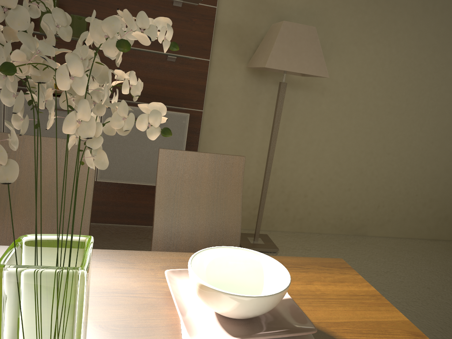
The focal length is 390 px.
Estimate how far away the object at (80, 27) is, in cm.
275.3
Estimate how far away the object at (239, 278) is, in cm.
89.2
